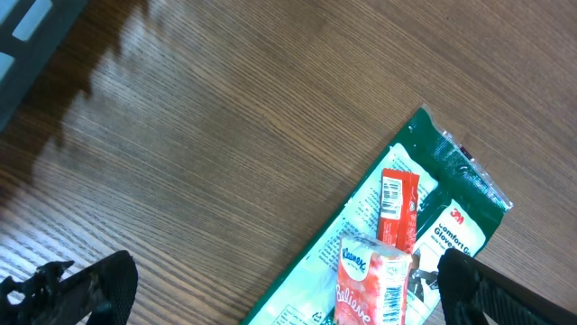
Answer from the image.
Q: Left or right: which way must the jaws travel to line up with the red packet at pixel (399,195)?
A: Right.
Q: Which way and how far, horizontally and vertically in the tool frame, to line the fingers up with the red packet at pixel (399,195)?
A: 8.7 cm right / 5.2 cm down.
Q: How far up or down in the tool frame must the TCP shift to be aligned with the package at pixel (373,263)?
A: 6.9 cm down.
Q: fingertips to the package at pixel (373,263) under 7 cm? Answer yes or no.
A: No.
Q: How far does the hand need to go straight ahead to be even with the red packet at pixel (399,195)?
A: 12.5 cm.
